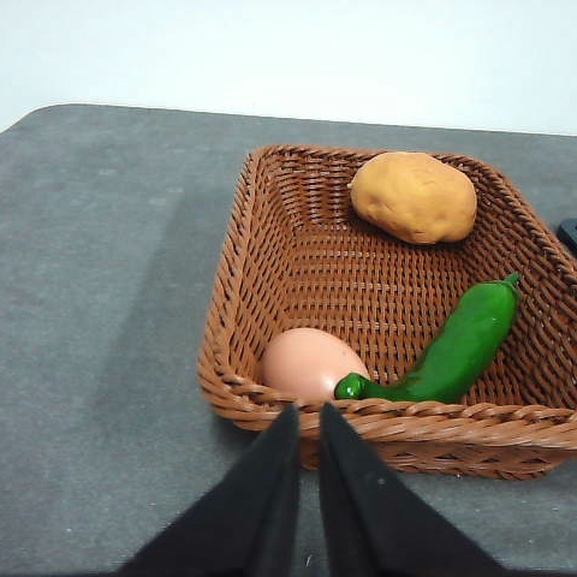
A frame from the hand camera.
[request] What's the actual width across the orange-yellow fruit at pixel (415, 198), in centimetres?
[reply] 6.3 centimetres
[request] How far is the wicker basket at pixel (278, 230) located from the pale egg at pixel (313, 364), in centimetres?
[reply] 16.9 centimetres
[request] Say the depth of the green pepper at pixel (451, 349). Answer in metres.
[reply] 0.272 metres
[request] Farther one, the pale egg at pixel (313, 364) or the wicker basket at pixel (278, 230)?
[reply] The wicker basket
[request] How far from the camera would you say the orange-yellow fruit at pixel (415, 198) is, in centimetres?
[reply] 37.7 centimetres
